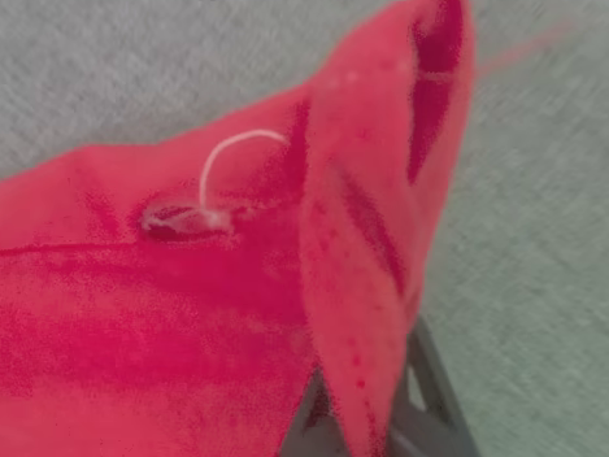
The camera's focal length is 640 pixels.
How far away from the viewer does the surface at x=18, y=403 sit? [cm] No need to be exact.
13 centimetres
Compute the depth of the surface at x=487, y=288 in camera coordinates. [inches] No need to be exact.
5 inches
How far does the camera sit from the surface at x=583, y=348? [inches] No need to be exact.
5 inches
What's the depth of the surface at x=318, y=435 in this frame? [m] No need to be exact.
0.08 metres
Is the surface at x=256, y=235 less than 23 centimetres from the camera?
Yep
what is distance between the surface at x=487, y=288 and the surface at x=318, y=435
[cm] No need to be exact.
7 centimetres
